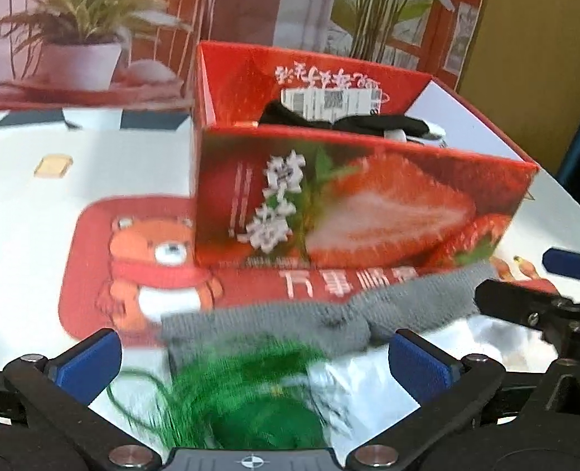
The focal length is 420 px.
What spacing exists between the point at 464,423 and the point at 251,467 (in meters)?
0.04

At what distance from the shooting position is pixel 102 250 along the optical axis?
318 mm

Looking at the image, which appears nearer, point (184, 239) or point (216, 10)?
point (184, 239)

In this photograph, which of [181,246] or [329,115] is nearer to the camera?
[181,246]

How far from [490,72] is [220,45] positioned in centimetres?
57.7

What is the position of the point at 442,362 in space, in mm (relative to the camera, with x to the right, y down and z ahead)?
(42, 35, 104)

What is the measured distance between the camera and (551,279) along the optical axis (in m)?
0.41

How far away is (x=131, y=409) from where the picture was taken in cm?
22.1

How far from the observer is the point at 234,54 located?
420 millimetres

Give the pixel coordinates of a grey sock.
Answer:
(334, 315)

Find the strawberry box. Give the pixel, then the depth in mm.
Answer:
[351,204], 310 mm

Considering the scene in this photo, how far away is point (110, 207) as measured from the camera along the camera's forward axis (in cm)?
36.2

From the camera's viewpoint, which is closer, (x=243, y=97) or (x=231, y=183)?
(x=231, y=183)

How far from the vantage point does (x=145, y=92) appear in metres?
0.65

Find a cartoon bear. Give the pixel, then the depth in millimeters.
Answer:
(161, 271), 314 millimeters

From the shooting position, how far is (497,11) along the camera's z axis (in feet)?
2.07

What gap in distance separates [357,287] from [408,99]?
0.924 ft

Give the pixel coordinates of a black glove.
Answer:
(373, 126)

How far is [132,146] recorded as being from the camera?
0.45m

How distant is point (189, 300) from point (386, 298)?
14.6 cm

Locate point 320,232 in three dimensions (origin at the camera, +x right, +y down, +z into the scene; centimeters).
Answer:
(2.4, -0.3, 32.3)

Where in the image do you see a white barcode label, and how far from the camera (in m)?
[331,102], 0.478 m
